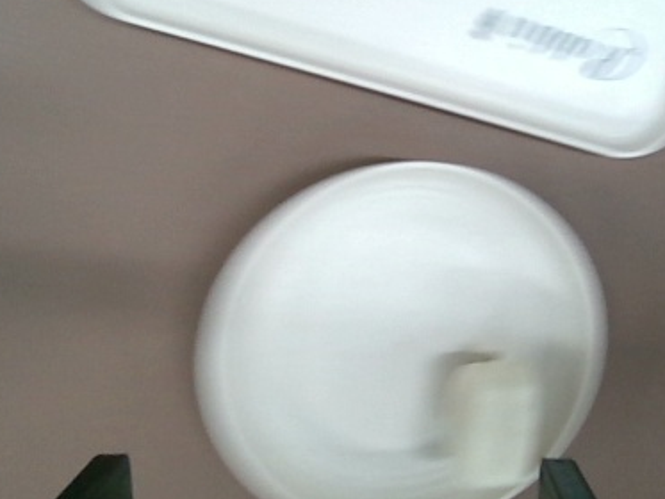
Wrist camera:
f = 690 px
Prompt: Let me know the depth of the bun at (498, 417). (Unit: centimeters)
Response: 35.0 centimeters.

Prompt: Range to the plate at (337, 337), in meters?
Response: Roughly 0.356 meters.

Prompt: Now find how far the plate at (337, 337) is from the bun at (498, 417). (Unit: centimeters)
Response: Around 9.2 centimeters, point to point.

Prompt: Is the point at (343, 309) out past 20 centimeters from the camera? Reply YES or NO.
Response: YES

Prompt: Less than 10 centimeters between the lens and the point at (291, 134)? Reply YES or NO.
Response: NO

